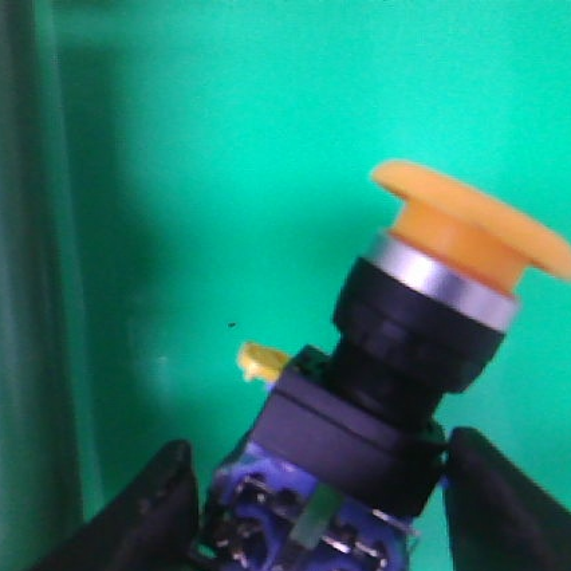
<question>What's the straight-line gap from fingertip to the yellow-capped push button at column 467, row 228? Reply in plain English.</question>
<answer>Straight-line range from the fingertips to the yellow-capped push button at column 467, row 228: 2.0 inches.</answer>
